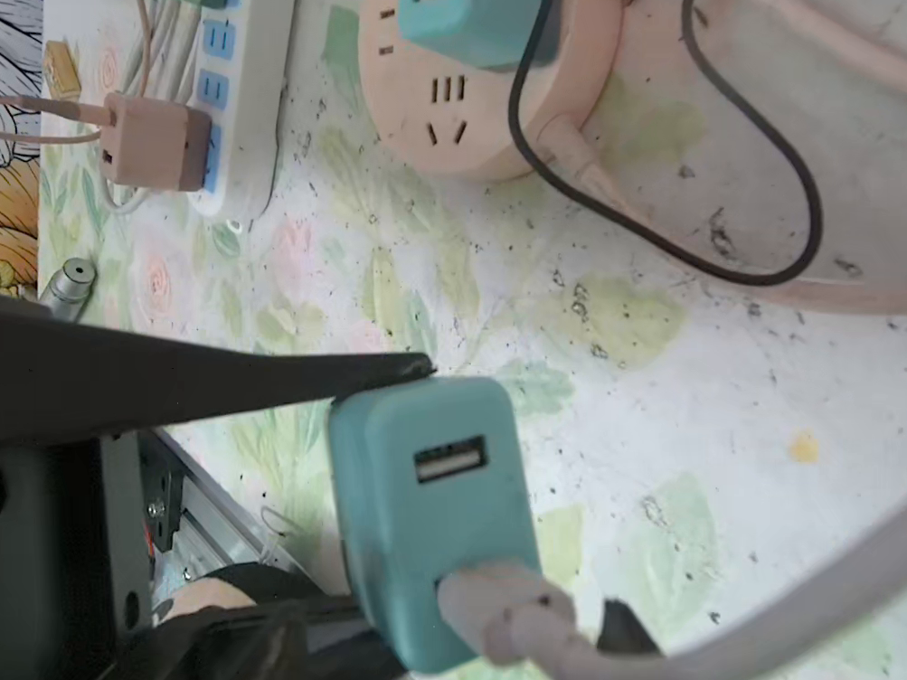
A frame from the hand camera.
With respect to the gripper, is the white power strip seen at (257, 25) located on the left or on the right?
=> Left
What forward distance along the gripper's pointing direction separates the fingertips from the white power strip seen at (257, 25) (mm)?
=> 267 millimetres
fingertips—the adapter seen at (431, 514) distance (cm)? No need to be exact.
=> 2 centimetres
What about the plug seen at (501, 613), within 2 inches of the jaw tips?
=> Yep
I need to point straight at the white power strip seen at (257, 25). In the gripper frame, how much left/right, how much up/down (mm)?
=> 93 millimetres left, 61 millimetres up
